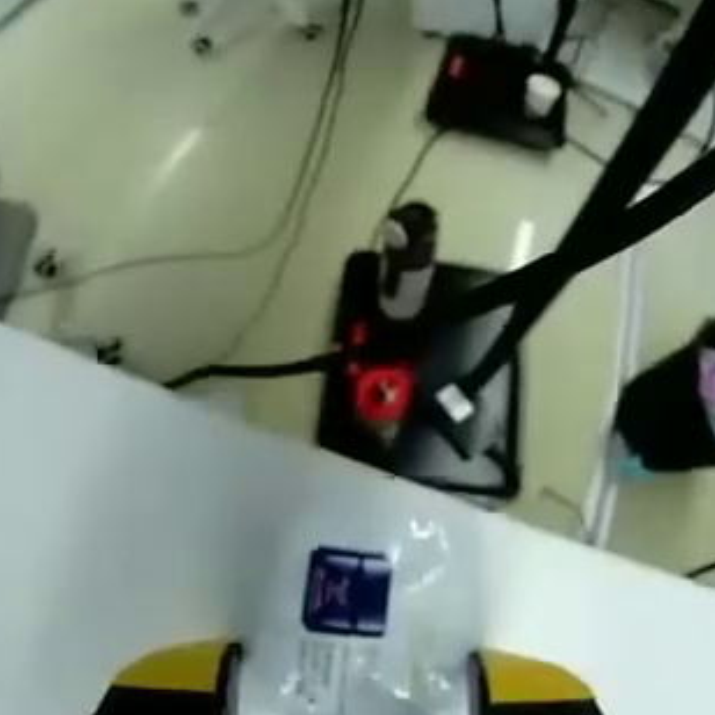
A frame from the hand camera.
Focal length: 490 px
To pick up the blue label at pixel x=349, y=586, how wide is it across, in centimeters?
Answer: 1.9
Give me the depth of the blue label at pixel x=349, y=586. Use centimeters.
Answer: 11.3
